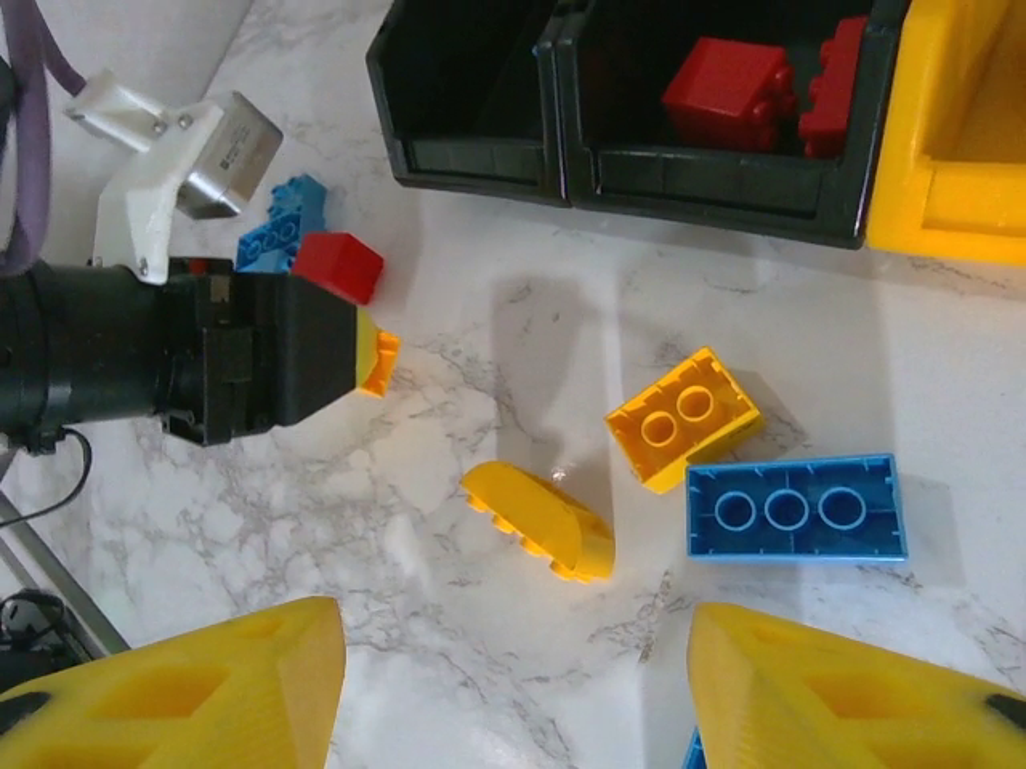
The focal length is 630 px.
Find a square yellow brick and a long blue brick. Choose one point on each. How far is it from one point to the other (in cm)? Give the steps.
Square yellow brick: at (693, 417), depth ≈ 22.8 cm
Long blue brick: at (797, 508), depth ≈ 20.1 cm
Difference in the image plane ≈ 3.8 cm
Depth difference = 22.8 - 20.1 = 2.7 cm
Distance = sqrt(difference in the image plane^2 + depth difference^2) = sqrt(3.8^2 + 2.7^2) = 4.7 cm
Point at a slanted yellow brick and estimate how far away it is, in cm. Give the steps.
Pixel: (537, 516)
Opposite edges: (473, 469), (613, 571)
Size in pixels = sqrt((613 - 473)^2 + (571 - 469)^2) = 173 px
True size ≈ 6.7 cm
Depth = focal length * true size / size in pixels = 630 * 6.7 / 173 = 24.4 cm
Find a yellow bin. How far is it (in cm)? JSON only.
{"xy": [946, 209], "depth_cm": 18.7}
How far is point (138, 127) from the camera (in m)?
0.231
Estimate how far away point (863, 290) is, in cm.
23.1
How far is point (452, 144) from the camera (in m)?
0.315
